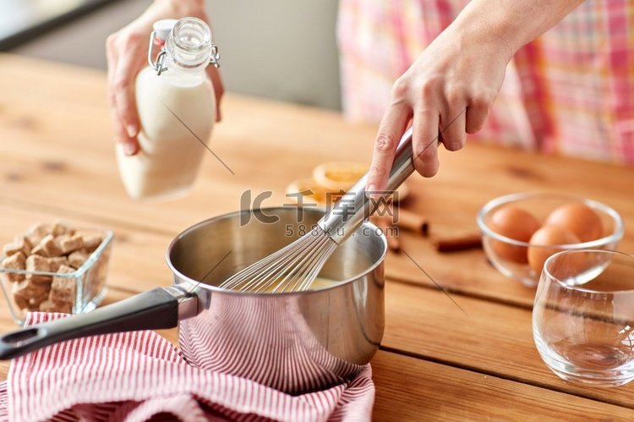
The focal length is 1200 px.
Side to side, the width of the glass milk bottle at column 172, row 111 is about 7.6 centimeters.
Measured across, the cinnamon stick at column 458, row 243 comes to 1.4 centimeters.
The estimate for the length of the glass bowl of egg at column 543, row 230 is 14.0 centimeters.
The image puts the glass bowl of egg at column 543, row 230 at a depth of 115.7 centimeters.
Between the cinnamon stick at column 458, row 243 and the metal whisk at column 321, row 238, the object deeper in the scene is the cinnamon stick.
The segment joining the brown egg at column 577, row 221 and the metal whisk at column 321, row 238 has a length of 30.0 centimeters.
